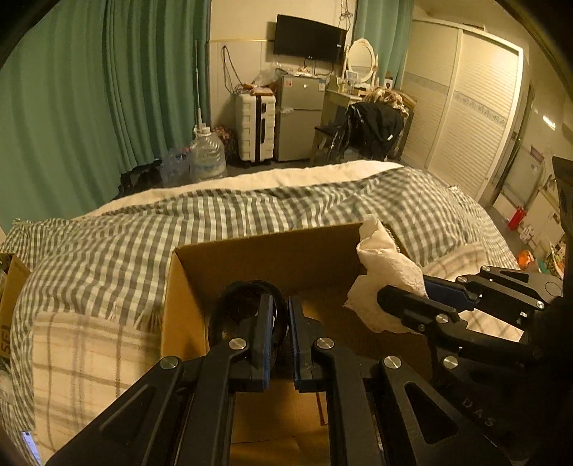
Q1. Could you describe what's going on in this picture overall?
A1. A black gripper is reaching over an open brown box on a bed in a lived-in room, with a pale, fluffy-looking item by its jaws and a dark, round object in the box. Behind the bed are green curtains, a suitcase, a small fridge, a wall-mounted screen and a round mirror.

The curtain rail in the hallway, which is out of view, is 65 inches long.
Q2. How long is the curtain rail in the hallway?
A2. The curtain rail in the hallway is 65 inches long.

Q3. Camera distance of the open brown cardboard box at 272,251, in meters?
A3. 0.21

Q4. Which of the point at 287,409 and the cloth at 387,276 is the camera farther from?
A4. point at 287,409

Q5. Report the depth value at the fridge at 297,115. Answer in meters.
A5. 1.61

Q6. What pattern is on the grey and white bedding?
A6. Checked

